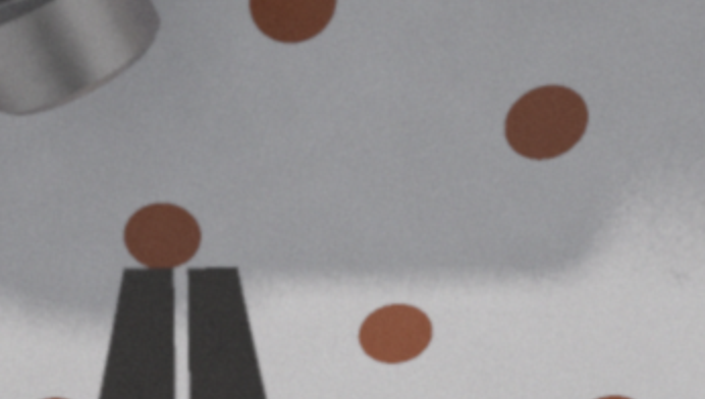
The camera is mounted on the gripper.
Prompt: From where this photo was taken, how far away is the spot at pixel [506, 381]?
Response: 15.9 cm

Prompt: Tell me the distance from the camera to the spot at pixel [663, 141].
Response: 14.2 cm

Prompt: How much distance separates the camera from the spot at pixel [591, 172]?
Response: 14.3 cm

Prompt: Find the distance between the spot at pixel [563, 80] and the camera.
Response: 13.5 cm

